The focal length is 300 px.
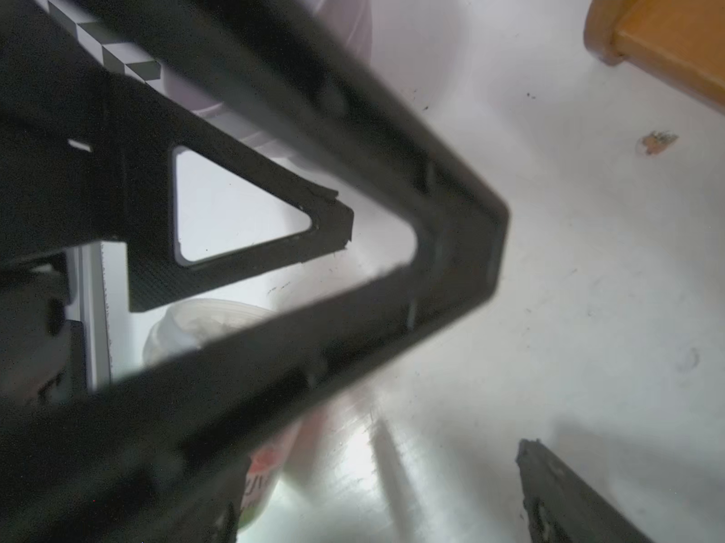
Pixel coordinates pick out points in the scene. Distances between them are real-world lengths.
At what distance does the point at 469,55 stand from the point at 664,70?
8.2 cm

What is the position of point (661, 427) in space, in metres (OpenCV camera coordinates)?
(0.092, 0.045, 0.094)

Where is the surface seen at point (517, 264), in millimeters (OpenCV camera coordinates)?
(62, -3, 124)

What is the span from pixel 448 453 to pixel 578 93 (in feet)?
0.492

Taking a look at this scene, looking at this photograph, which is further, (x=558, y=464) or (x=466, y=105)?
(x=466, y=105)

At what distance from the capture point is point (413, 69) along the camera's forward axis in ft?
0.575

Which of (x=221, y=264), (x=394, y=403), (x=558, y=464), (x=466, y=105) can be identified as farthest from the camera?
(x=466, y=105)

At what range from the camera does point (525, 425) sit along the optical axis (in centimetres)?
10.7

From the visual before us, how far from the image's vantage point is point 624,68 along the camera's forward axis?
0.131m

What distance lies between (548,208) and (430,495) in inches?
4.49

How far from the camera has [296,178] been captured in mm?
117

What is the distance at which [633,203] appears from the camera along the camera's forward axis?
0.116 m

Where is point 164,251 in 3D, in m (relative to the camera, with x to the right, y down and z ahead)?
(-0.065, -0.006, 0.099)

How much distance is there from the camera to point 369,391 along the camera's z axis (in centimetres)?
13.1

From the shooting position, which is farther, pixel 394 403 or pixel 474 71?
pixel 474 71

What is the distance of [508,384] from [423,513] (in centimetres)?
5.5

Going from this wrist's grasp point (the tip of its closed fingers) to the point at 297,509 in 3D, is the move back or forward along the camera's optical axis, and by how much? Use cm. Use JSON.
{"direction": "forward", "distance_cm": 3.6}

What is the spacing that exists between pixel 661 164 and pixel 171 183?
17.4cm

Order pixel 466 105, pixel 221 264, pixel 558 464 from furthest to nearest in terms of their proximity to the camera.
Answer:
pixel 466 105
pixel 221 264
pixel 558 464

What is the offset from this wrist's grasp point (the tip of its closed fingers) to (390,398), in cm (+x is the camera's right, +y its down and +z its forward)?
(0.9, -0.4, 3.3)

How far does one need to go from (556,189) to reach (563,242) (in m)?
0.022

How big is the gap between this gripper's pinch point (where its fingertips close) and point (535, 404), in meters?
0.061

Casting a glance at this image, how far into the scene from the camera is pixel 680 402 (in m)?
0.094

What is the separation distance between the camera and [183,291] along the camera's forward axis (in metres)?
0.102

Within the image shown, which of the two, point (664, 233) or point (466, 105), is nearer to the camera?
point (664, 233)

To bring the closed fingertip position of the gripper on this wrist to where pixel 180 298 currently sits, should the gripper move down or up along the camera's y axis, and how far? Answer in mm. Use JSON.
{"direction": "up", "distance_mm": 45}

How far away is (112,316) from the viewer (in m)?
0.215
